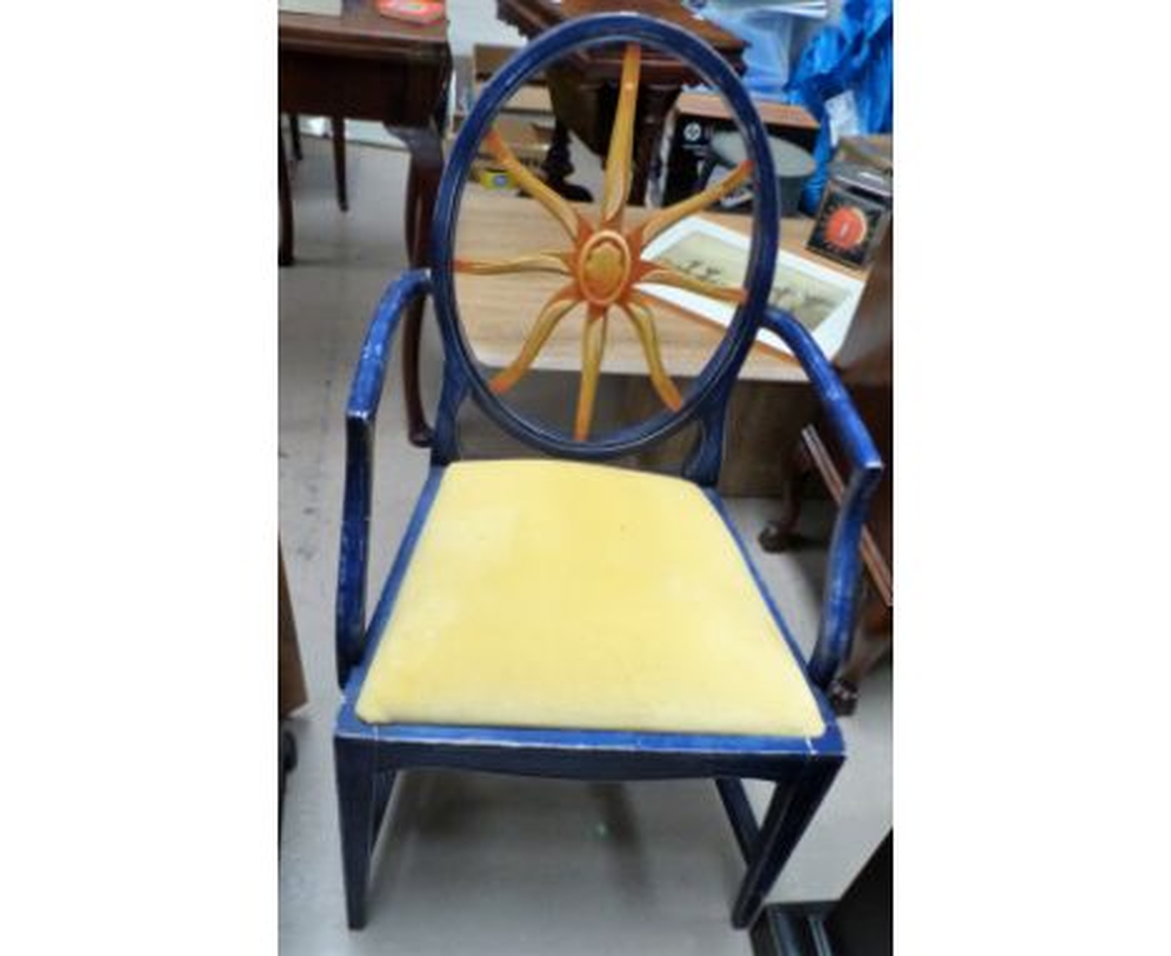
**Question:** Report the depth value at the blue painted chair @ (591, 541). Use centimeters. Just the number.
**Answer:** 131.0

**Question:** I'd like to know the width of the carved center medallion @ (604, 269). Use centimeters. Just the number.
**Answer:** 6.2

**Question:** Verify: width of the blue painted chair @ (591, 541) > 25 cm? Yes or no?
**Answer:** Yes

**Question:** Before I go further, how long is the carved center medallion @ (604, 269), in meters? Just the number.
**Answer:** 0.089

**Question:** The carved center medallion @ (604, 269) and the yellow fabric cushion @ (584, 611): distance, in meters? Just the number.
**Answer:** 0.440

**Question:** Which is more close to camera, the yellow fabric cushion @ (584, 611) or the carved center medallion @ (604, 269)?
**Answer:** yellow fabric cushion

